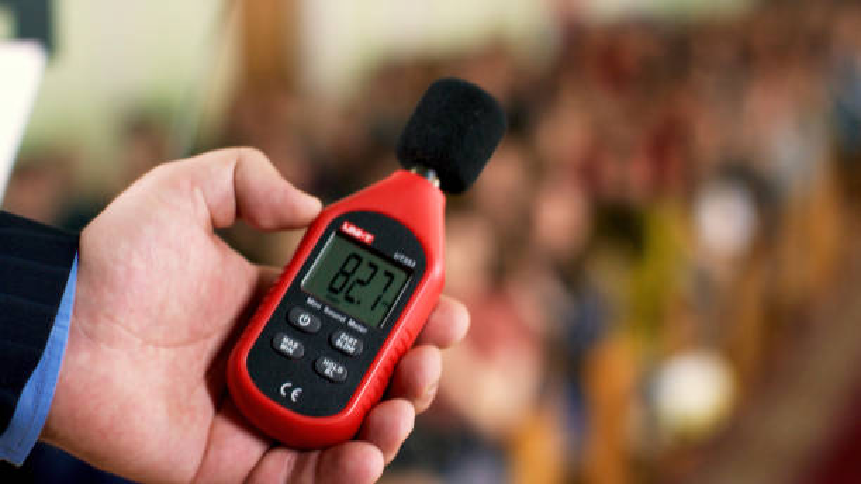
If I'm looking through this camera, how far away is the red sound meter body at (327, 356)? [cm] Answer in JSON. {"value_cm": 45.0}
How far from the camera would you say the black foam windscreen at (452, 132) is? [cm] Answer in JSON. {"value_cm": 45.3}
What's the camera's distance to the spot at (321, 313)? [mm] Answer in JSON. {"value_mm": 458}
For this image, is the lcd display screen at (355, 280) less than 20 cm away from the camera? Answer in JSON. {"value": false}
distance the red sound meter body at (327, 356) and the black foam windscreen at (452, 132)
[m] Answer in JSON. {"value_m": 0.088}
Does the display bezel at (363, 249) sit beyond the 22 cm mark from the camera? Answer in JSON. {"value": true}
